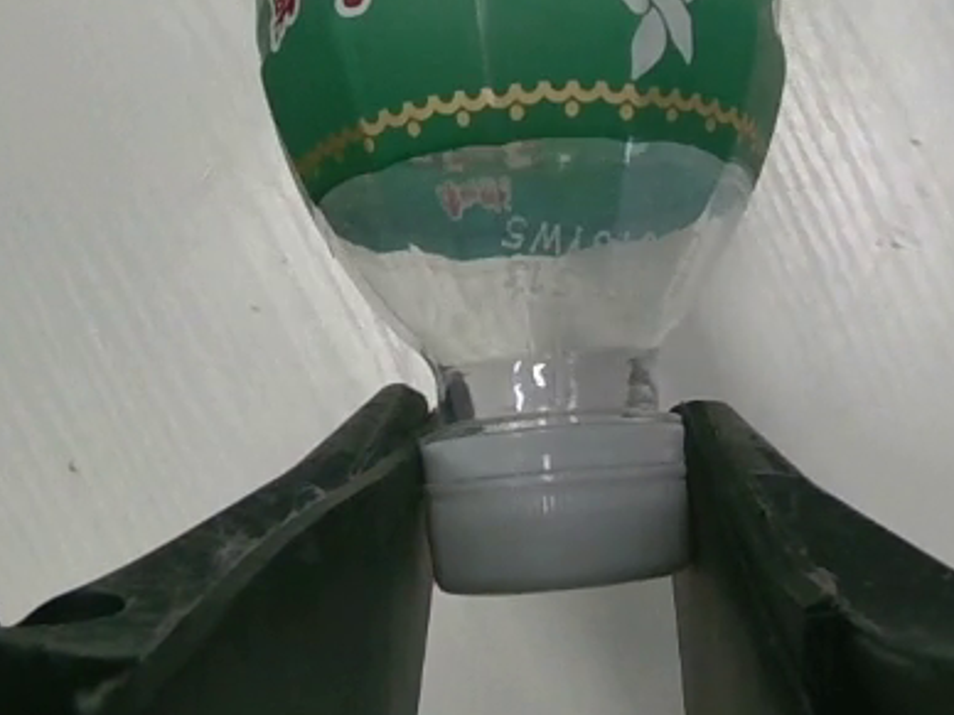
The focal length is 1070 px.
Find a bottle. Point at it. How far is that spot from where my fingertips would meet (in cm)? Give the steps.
Where the fingertips would meet: at (554, 415), depth ≈ 14.9 cm
Bottle: at (517, 38), depth ≈ 10.2 cm
Ahead = object depth - fingertip depth = 10.2 - 14.9 = -4.7 cm
Right of the fingertips ≈ -0.3 cm
Down from the fingertips ≈ -4.2 cm
Distance = sqrt(ahead^2 + right^2 + down^2) = sqrt((-4.7)^2 + (-0.3)^2 + (-4.2)^2) = 6.3 cm
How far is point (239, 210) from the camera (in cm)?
20.9
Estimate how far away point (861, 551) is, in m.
0.088
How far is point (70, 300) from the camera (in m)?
0.214
